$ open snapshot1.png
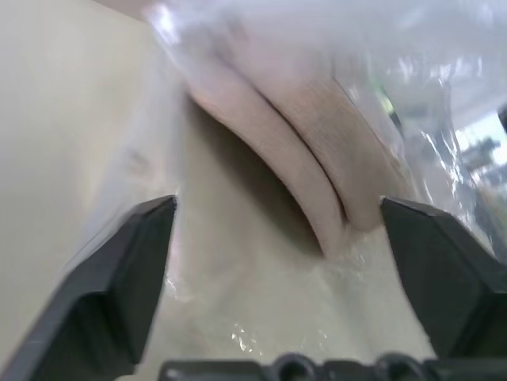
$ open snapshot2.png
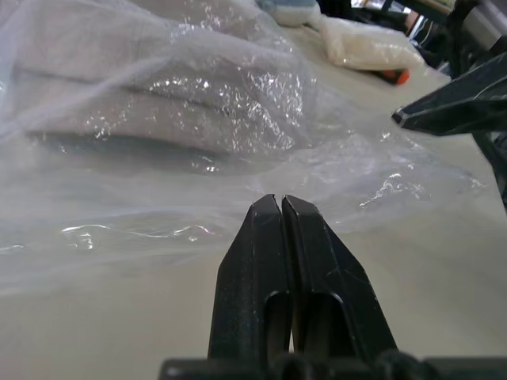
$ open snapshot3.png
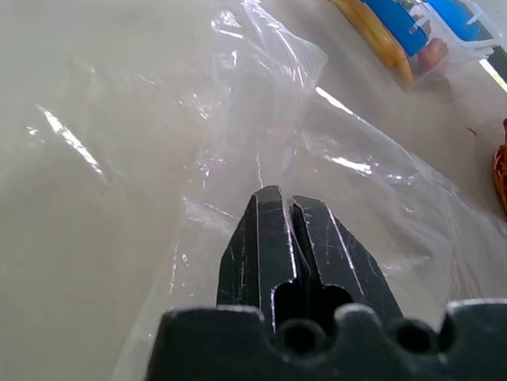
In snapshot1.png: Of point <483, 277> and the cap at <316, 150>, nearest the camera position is point <483, 277>.
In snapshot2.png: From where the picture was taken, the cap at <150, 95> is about one hundred sixty-three millimetres away.
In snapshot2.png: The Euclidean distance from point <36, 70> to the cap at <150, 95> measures fifty-four millimetres.
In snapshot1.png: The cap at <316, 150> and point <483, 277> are eighty-eight millimetres apart.
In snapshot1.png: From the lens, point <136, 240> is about seventy millimetres away.
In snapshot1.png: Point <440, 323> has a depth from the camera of seventy-one millimetres.
